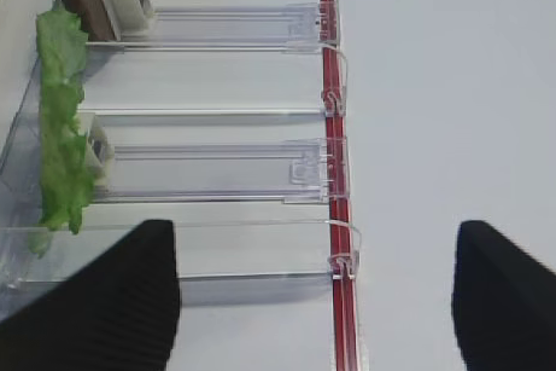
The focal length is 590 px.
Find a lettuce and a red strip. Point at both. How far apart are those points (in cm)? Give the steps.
Lettuce: pixel (66, 177), depth ≈ 25.0 cm
Red strip: pixel (345, 316), depth ≈ 28.7 cm
Difference in the image plane ≈ 13.8 cm
Depth difference = 28.7 - 25.0 = 3.7 cm
Total distance = sqrt(difference in the image plane^2 + depth difference^2) = sqrt(13.8^2 + 3.7^2) = 14.3 cm
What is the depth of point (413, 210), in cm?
32.2
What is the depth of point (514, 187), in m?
0.333
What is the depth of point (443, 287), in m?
0.297
